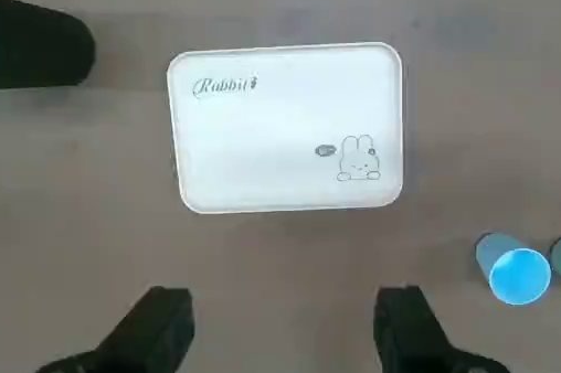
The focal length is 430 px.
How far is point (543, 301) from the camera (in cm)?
63.1
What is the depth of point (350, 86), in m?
0.57
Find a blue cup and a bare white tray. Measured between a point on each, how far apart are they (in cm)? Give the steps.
Blue cup: pixel (512, 269), depth ≈ 53.6 cm
Bare white tray: pixel (284, 127), depth ≈ 58.0 cm
Offset in the image plane ≈ 34.4 cm
Depth offset = 58.0 − 53.6 = 4.4 cm
Total distance = √(offset in the image plane² + depth offset²) = √(34.4² + 4.4²) = 34.7 cm
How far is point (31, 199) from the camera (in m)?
0.60
